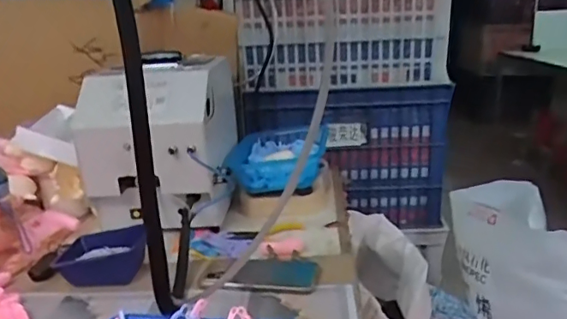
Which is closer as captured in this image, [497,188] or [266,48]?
[497,188]

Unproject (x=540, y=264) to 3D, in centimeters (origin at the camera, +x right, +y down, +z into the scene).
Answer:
(45.0, 18.3, 92.0)

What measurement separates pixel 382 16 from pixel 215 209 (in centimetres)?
62.6

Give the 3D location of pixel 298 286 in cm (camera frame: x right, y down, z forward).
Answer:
(2.0, 17.1, 70.8)

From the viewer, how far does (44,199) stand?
0.985 m

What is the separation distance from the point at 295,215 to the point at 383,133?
549mm

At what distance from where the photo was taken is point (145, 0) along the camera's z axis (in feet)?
3.582

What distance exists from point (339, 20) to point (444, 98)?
33.0 centimetres

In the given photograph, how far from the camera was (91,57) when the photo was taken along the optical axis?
1.094m

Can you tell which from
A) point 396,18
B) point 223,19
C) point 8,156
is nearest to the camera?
point 8,156

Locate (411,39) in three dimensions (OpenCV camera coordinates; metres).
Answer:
(0.296, -0.276, 1.218)

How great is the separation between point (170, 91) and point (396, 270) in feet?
2.389

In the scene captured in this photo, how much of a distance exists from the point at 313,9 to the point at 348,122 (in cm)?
30.2

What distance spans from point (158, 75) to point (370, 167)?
74.5 centimetres

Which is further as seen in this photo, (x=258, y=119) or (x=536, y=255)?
(x=258, y=119)

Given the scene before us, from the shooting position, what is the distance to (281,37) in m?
1.297

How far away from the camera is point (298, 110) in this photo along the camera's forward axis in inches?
49.70

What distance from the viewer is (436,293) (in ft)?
4.028

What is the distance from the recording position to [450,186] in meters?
2.546

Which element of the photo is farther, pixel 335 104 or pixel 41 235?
pixel 335 104

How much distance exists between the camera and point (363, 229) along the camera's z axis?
127.1 cm

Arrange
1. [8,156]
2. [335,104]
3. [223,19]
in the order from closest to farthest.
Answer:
1. [8,156]
2. [223,19]
3. [335,104]

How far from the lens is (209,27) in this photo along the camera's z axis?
3.481 feet
